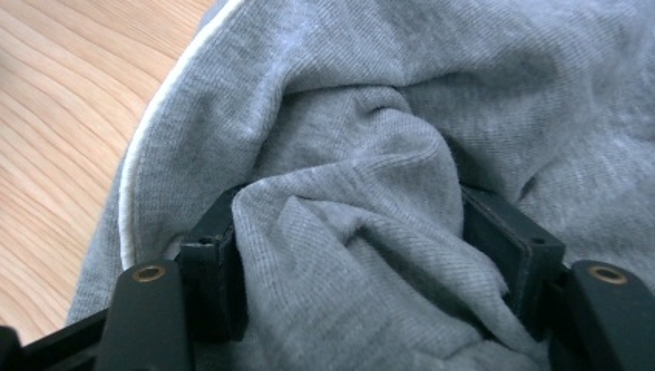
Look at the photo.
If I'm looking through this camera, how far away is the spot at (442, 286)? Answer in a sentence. The camera sees the spot at (442, 286) at a depth of 7.2 cm.
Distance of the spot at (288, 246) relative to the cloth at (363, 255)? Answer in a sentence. The segment joining the cloth at (363, 255) and the spot at (288, 246) has a length of 1.7 cm.
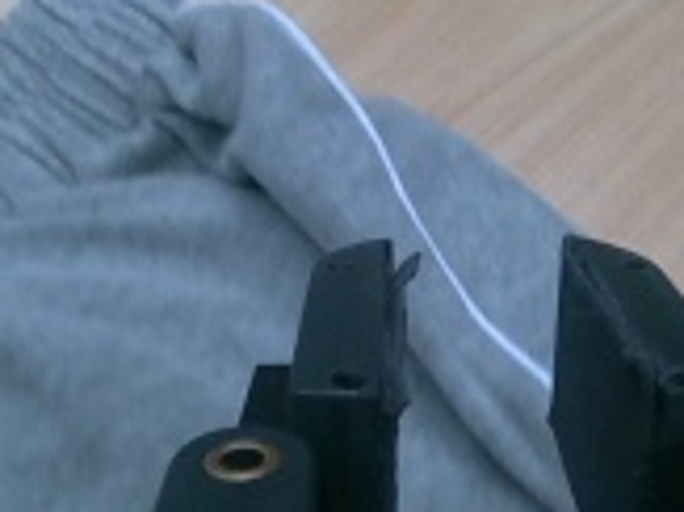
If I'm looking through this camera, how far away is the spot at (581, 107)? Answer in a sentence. The camera sees the spot at (581, 107) at a depth of 27.4 cm.
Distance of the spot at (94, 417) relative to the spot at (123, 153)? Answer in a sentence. The segment joining the spot at (123, 153) and the spot at (94, 417) has a length of 7.7 cm.
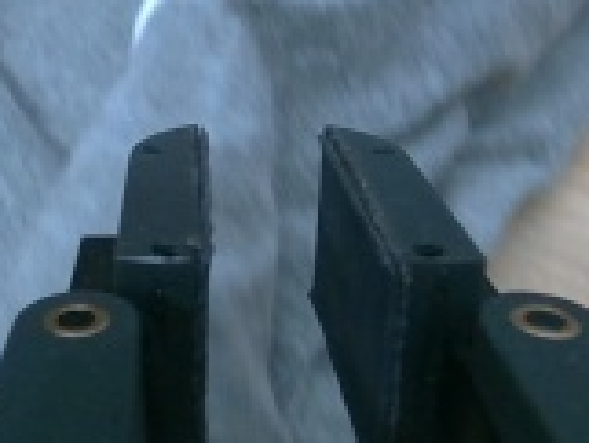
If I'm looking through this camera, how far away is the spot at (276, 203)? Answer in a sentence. The camera sees the spot at (276, 203) at a depth of 14.0 cm.
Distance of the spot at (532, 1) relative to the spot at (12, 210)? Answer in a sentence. The segment joining the spot at (12, 210) and the spot at (532, 1) has a length of 11.6 cm.
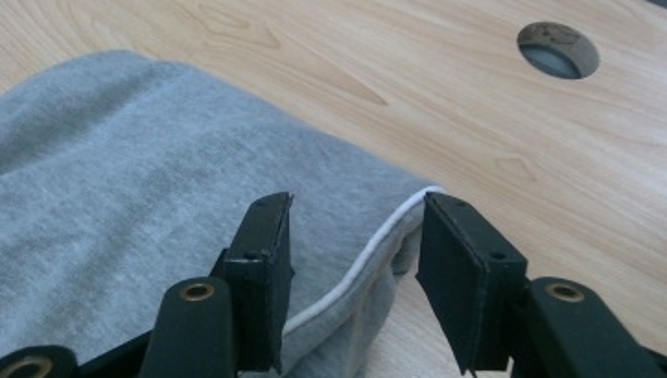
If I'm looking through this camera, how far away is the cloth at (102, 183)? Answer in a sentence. The camera sees the cloth at (102, 183) at a depth of 13.3 cm.
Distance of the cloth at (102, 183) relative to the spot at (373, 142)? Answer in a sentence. The segment joining the spot at (373, 142) and the cloth at (102, 183) has a length of 12.3 cm.
